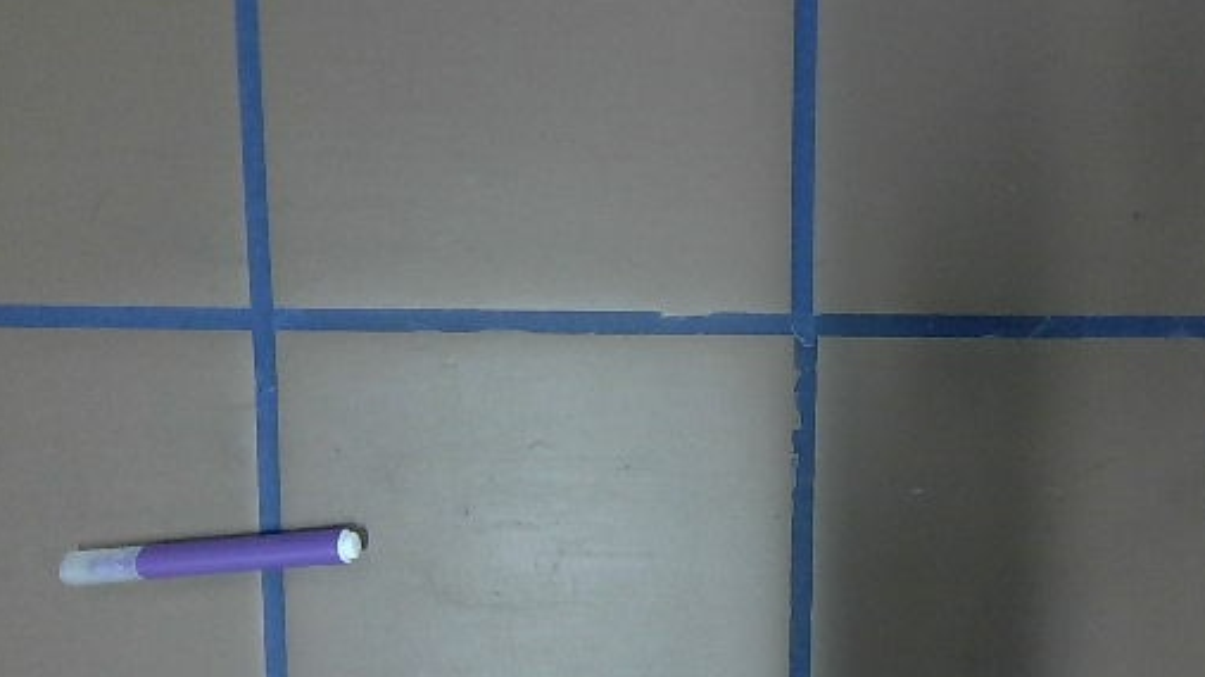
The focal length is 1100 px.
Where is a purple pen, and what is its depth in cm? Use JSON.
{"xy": [300, 547], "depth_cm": 48.8}
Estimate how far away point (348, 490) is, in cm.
49.8
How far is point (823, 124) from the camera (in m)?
0.474
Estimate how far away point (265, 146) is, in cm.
47.9
